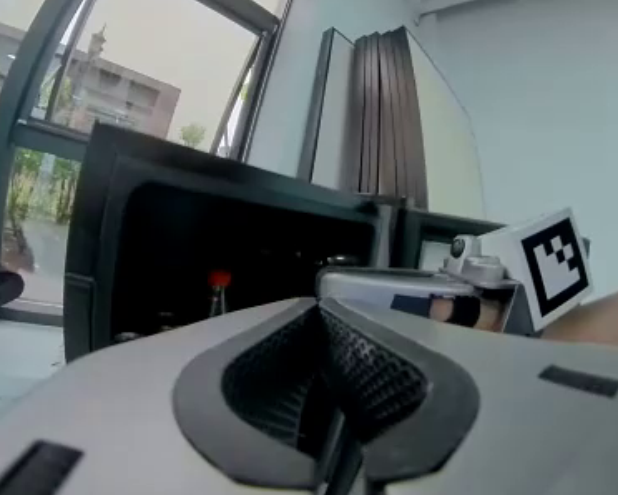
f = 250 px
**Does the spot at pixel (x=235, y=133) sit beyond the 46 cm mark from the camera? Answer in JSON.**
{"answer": true}

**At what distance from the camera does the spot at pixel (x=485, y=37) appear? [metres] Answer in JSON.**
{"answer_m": 1.041}

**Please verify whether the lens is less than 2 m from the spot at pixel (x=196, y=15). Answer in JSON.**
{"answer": true}

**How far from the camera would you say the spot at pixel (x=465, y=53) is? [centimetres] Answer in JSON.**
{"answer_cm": 115.6}

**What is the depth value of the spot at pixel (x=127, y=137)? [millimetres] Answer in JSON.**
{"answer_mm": 128}

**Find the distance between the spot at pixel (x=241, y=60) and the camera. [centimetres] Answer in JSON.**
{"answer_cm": 95.2}

